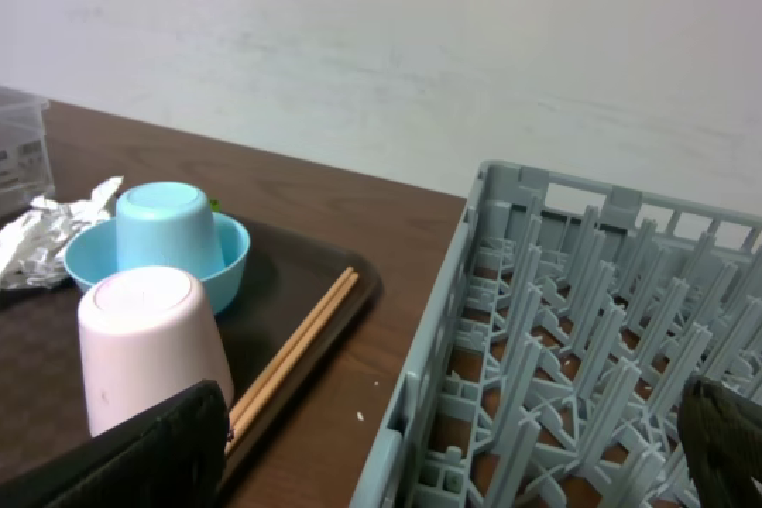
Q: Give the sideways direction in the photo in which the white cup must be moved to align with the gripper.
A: Right
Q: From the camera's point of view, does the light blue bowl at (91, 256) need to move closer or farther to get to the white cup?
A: Closer
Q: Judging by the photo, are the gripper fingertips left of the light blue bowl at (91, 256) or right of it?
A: Right
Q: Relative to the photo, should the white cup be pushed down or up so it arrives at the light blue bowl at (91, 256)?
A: Up
